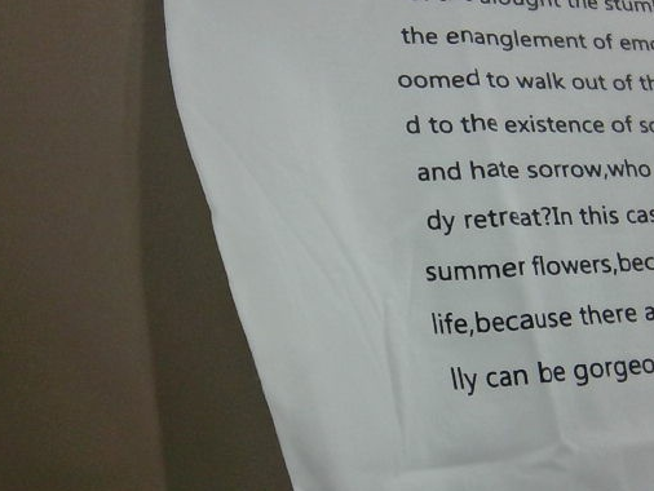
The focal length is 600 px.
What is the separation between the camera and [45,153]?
9.40 inches

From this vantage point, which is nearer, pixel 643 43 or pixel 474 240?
pixel 474 240

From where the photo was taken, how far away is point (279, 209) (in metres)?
0.25

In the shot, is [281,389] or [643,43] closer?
[281,389]

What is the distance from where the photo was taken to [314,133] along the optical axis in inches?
10.27

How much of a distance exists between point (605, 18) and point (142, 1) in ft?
0.74

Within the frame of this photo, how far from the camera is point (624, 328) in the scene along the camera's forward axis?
0.865ft

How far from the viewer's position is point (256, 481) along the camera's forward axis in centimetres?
22.1

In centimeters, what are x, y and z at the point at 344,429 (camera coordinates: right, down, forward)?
(0.7, 6.9, 22.2)

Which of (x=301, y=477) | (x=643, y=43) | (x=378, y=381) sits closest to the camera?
(x=301, y=477)

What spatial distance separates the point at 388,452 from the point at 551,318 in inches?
3.64

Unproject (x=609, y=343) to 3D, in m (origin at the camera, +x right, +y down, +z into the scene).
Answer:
(0.122, 0.042, 0.261)

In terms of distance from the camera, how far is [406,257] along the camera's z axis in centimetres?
25.3

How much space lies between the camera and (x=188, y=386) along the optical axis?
8.86 inches

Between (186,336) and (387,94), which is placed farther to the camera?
(387,94)

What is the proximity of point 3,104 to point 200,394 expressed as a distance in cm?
14.1

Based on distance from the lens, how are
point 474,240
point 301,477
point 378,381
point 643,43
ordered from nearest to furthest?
point 301,477 → point 378,381 → point 474,240 → point 643,43

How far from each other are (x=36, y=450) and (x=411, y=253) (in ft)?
0.53

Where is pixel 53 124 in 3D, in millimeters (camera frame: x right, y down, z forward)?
(-110, -49, 242)

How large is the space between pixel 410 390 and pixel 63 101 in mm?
183

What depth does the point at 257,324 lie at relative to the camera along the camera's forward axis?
233 mm

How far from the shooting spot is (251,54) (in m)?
0.27

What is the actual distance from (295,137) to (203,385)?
110 mm
